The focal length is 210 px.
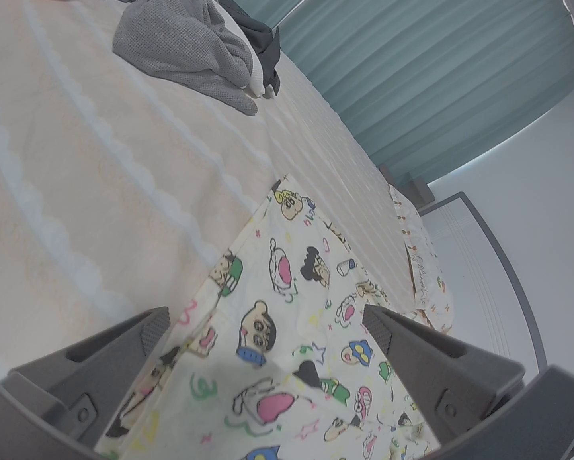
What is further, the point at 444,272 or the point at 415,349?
the point at 444,272

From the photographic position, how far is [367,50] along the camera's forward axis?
99.1cm

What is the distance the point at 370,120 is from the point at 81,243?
1631 mm

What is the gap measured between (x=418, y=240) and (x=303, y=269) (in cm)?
81.7

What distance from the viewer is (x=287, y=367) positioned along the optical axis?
0.159m

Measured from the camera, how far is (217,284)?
15.3 cm

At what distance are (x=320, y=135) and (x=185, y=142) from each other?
46.6cm

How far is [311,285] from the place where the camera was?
9.20 inches

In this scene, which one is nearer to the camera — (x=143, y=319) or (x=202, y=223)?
(x=143, y=319)

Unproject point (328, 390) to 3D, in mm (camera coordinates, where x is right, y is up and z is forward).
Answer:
(46, -163, 182)

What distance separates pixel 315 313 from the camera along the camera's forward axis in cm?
21.8

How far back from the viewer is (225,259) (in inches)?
6.63

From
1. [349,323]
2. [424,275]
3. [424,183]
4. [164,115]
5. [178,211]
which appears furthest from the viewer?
[424,183]

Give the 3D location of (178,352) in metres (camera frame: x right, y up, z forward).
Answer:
(-0.061, -0.073, 0.101)

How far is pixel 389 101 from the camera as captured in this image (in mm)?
1194

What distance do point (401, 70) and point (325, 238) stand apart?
1.457 metres

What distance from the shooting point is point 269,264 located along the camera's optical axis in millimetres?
202

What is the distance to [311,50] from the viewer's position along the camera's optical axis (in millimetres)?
1053

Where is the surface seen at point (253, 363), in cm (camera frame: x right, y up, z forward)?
(-2.0, -8.8, 12.2)

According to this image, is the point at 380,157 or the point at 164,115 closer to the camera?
the point at 164,115

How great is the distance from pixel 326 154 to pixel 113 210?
1.608 feet

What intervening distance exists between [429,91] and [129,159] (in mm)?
1703

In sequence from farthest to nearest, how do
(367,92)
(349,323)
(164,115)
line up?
(367,92)
(349,323)
(164,115)
